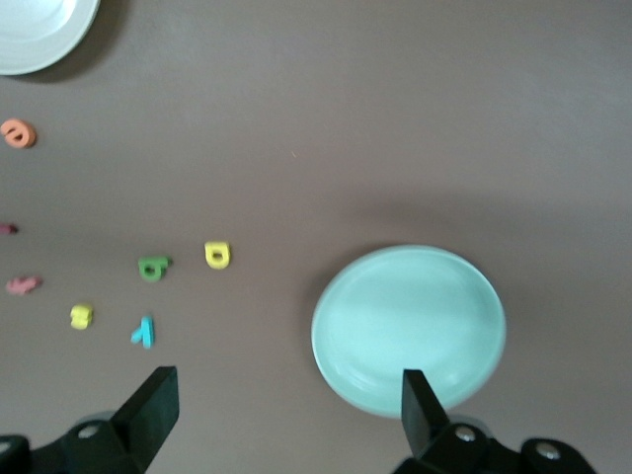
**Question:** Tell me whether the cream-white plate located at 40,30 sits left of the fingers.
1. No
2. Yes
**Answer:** 2

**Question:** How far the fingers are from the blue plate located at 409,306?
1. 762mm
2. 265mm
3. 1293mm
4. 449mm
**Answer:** 2

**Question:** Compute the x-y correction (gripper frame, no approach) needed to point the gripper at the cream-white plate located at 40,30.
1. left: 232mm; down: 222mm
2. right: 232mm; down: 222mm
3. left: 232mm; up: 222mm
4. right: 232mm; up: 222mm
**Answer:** 3

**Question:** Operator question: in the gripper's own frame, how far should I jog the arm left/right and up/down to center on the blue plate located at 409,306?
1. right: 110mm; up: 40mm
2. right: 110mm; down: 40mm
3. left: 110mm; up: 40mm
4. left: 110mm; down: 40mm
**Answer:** 2

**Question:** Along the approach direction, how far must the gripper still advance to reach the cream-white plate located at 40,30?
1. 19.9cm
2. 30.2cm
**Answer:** 1

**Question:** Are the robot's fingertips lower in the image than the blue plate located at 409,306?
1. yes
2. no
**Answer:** 1

